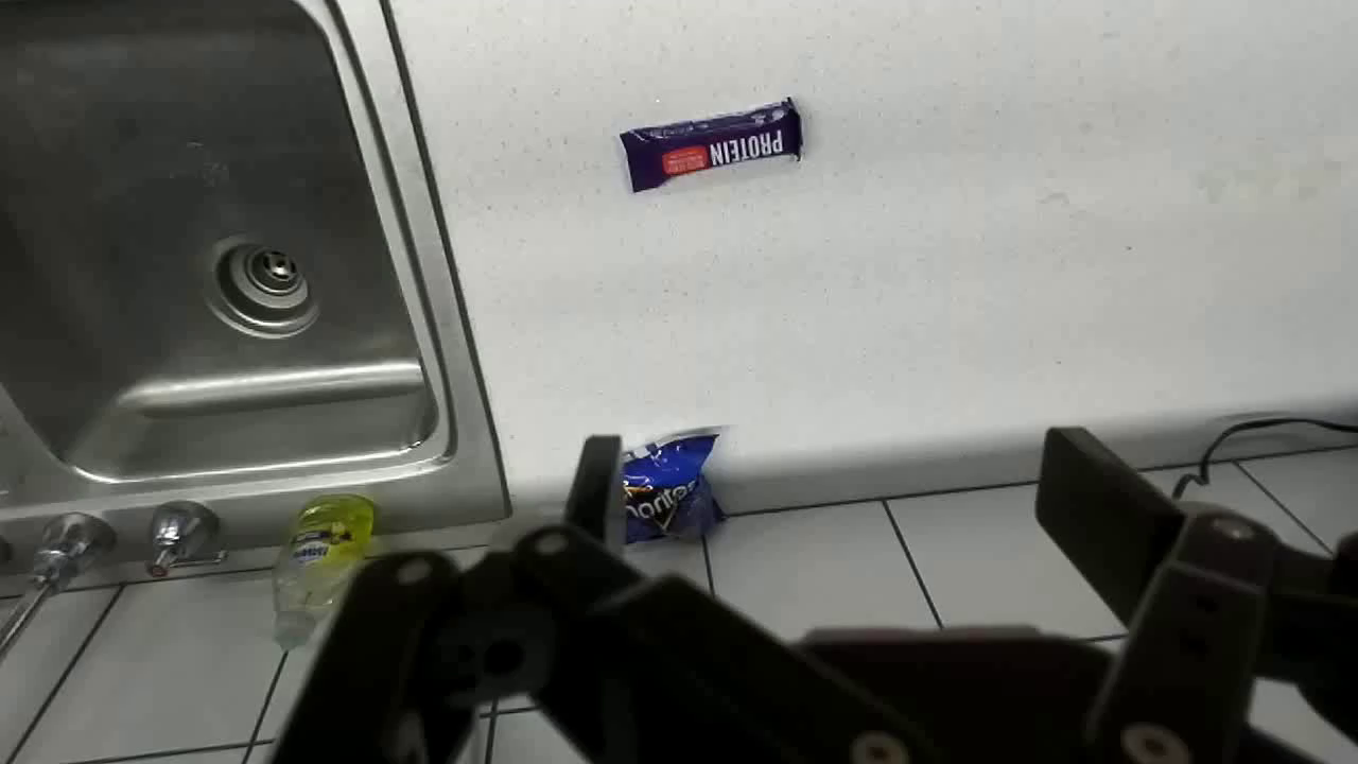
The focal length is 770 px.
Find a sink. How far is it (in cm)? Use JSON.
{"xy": [139, 244], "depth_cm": 74.5}
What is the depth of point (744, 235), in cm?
66.4
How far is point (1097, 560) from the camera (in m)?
0.139
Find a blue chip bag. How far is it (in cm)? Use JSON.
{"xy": [674, 492], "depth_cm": 76.3}
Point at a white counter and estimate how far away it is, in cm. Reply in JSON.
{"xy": [955, 233], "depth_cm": 68.4}
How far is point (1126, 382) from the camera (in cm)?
79.6
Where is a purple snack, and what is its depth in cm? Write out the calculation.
Position in the image: (711, 145)
Endpoints: (627, 163), (802, 127)
Size in pixels = sqrt((802 - 627)^2 + (163 - 127)^2) = 179 px
Physical size ≈ 14.0 cm
Distance from the camera = focal length * physical size / size in pixels = 770 * 14.0 / 179 = 60.2 cm
